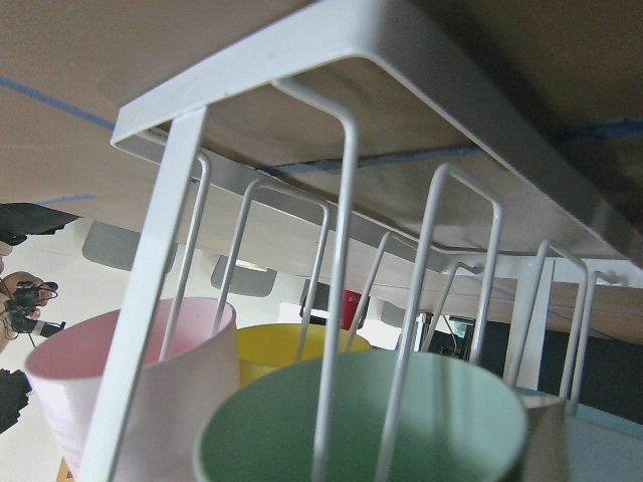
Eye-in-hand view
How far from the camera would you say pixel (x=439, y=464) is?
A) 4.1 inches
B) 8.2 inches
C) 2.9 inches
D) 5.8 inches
D)
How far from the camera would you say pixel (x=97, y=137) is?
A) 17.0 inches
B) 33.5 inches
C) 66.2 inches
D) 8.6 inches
D)
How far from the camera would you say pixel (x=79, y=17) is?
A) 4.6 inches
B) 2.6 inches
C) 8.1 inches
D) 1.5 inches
A)
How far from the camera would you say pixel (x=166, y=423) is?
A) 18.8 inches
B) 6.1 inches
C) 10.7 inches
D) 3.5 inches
B)
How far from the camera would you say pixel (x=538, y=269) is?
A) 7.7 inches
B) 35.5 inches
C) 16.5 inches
A)
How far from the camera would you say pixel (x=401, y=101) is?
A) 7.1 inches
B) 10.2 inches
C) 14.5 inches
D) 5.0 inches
D)
